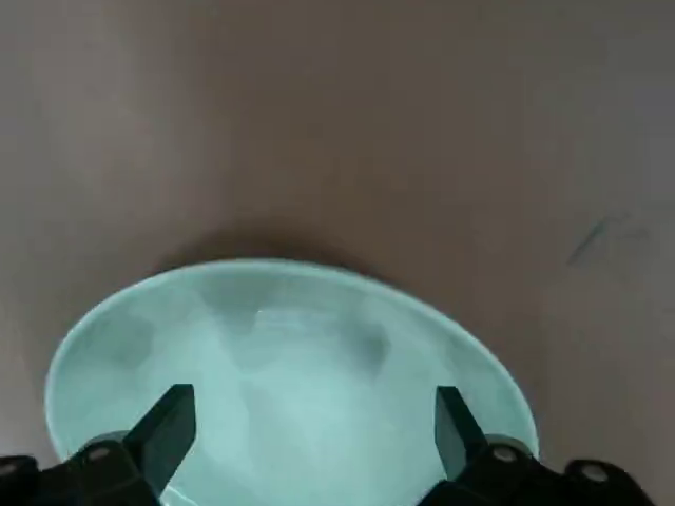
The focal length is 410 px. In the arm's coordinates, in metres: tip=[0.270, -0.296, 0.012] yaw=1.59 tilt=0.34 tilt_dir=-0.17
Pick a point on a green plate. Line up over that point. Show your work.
Green plate: at (307, 359)
Where the gripper would land: (323, 360)
Offset right in the image ≈ -0.006 m
Offset up in the image ≈ 0.000 m
Image right, in the arm's axes = (cos(yaw), sin(yaw)) = (cos(1.59), sin(1.59)) = (-0.019, 1.000)
Image up, in the arm's axes = (-sin(yaw), cos(yaw)) = (-1.000, -0.019)
Move = offset right × image right + offset up × image up = -0.006 × (-0.019, 1.000) + 0.000 × (-1.000, -0.019) = (0.000, -0.006) m
Goal = tip + move = (0.270, -0.296) + (0.000, -0.006) = (0.270, -0.302) m
Distance to move = √(0.000² + (-0.006)²) = 0.006 m
Already lined up (within 0.02 m)? 0.006 < 0.02, so yes
